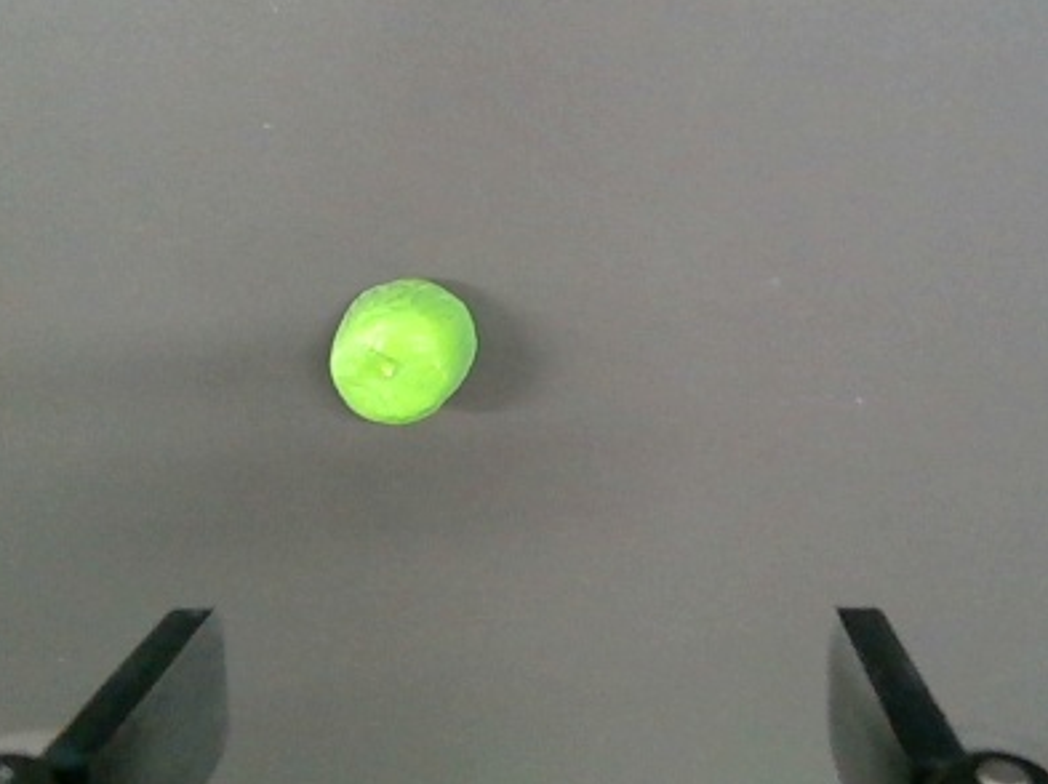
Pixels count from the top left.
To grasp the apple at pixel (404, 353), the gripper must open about 2.8 inches.
